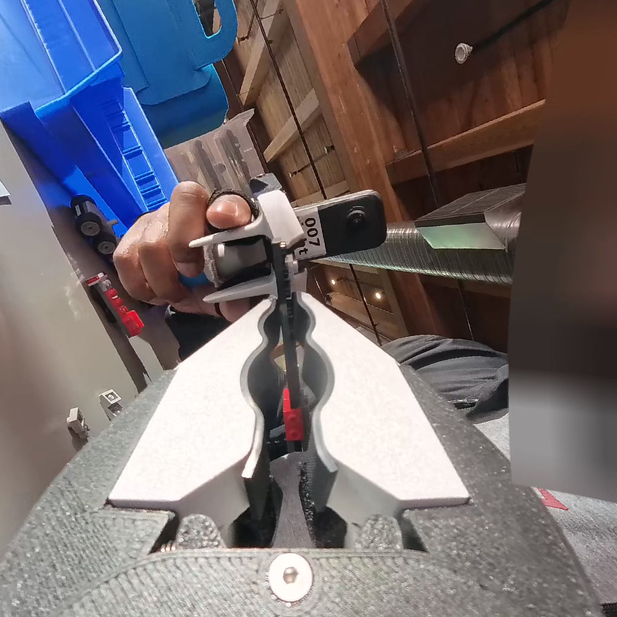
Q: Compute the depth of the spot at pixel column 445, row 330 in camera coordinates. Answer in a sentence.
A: Relative to the camera, the spot at pixel column 445, row 330 sits at a depth of 4.6 m.
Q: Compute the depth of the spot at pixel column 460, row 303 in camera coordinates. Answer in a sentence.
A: Relative to the camera, the spot at pixel column 460, row 303 sits at a depth of 4.3 m.
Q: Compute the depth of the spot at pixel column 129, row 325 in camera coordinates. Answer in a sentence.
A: Relative to the camera, the spot at pixel column 129, row 325 sits at a depth of 0.3 m.
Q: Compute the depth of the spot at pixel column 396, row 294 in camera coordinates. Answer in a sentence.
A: Relative to the camera, the spot at pixel column 396, row 294 sits at a depth of 4.5 m.
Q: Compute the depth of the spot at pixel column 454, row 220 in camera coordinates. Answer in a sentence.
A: Relative to the camera, the spot at pixel column 454, row 220 sits at a depth of 2.3 m.
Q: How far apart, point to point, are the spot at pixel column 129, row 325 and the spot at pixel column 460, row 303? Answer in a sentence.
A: In the real scene, the spot at pixel column 129, row 325 and the spot at pixel column 460, row 303 are separated by 4.5 m, point to point.
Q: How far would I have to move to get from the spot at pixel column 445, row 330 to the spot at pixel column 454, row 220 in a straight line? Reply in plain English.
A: Straight-line distance, the spot at pixel column 445, row 330 to the spot at pixel column 454, row 220: 2.5 m.
